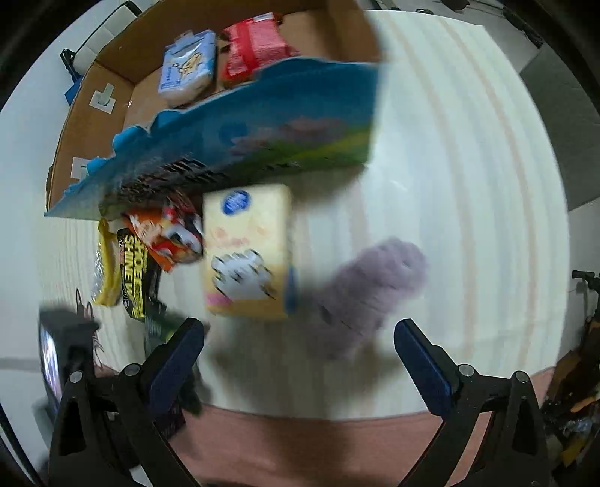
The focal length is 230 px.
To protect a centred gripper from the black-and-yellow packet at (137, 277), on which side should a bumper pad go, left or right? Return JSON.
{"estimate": "left"}
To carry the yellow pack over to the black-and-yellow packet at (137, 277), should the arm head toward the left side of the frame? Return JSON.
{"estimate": "yes"}
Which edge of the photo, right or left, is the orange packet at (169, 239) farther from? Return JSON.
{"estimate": "right"}
